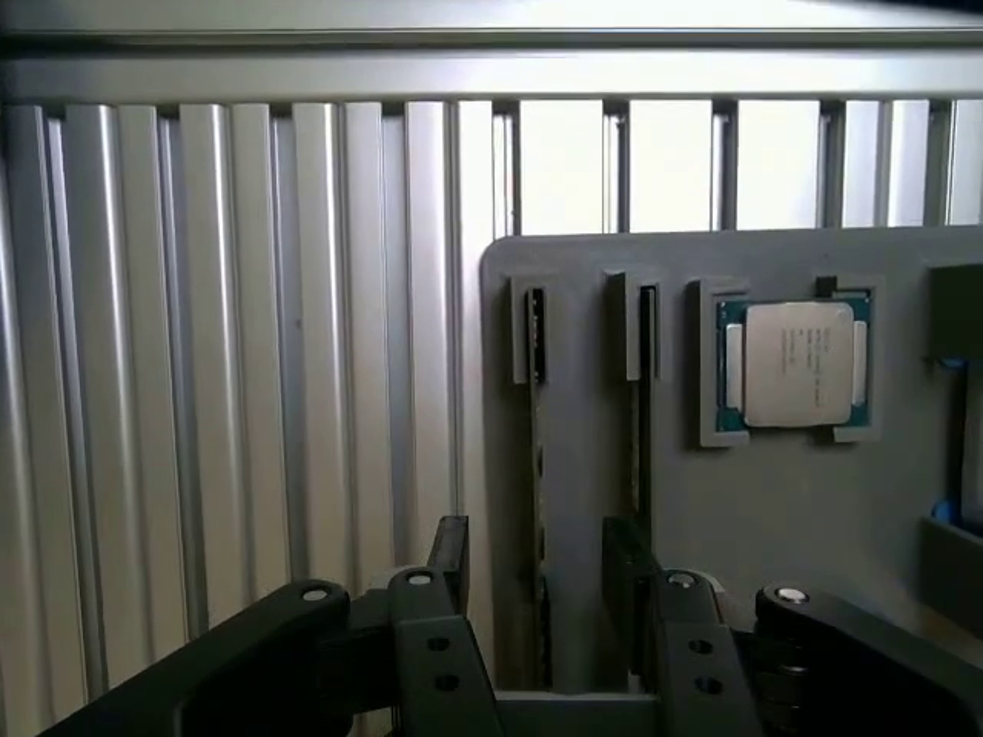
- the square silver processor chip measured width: 4 cm
